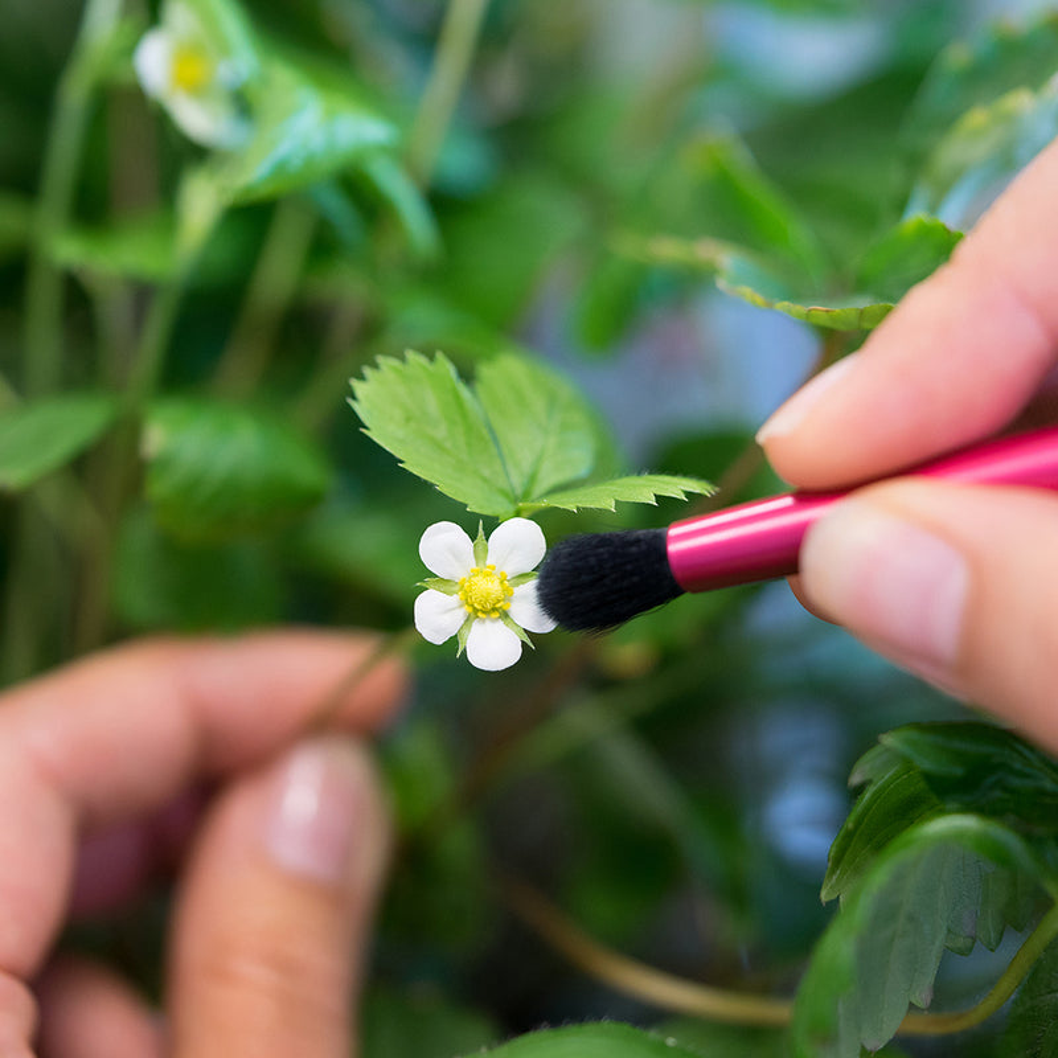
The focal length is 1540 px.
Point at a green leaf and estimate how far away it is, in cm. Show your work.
Position in the image: (228, 468)
Edge pixels: (143, 455), (328, 483)
Size in the image = √((328 − 143)² + (483 − 455)²) = 187 px
Actual size ≈ 2.1 cm
Depth = focal length × actual size / size in the image = 1540 × 2.1 / 187 = 17.3 cm
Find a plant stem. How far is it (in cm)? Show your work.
Position in the image: (124, 464)
Edge pixels: (80, 650), (188, 263)
Size in the image = √((188 − 80)² + (650 − 263)²) = 402 px
Actual size ≈ 5.1 cm
Depth = focal length × actual size / size in the image = 1540 × 5.1 / 402 = 19.5 cm
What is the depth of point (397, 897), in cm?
21.4
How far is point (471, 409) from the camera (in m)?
0.14
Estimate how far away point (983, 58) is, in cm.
17.1
